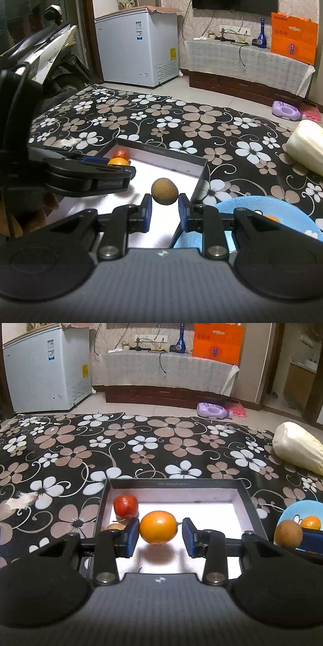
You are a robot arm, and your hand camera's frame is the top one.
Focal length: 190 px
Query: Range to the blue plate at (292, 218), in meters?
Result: 0.193
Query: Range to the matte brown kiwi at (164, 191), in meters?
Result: 0.145
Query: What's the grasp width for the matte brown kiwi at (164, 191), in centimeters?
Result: 2.4
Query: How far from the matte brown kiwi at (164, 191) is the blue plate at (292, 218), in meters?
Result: 0.189
